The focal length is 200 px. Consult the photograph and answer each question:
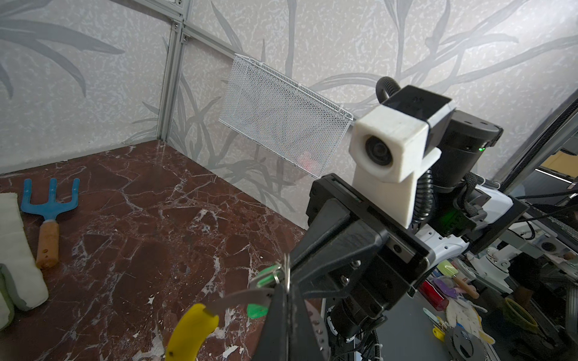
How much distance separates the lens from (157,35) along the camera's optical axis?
1.978ft

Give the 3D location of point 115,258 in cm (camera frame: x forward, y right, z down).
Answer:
(37.5, -32.0, 13.7)

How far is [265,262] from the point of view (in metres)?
0.518

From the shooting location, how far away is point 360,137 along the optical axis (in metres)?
0.116

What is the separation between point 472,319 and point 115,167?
3.827 ft

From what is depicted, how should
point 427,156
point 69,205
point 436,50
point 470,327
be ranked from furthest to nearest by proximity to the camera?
point 470,327
point 436,50
point 69,205
point 427,156

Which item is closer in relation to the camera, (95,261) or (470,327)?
(95,261)

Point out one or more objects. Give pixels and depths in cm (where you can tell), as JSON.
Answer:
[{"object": "green tag", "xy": [265, 278], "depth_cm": 12.4}, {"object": "keyring", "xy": [257, 311]}]

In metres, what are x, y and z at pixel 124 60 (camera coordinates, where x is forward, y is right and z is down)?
(0.557, -0.451, -0.306)

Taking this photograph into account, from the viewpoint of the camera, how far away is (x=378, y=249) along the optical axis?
0.463 ft

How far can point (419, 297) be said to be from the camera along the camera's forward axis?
673mm

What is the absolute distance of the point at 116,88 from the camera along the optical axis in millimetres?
573

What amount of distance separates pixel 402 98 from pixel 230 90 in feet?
1.948

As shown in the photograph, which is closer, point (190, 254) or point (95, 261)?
point (95, 261)

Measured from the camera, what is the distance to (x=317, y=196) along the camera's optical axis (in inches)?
7.31

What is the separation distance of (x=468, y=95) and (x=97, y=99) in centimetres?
97.4

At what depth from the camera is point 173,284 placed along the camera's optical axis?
0.384 meters

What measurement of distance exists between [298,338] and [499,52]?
0.723 meters
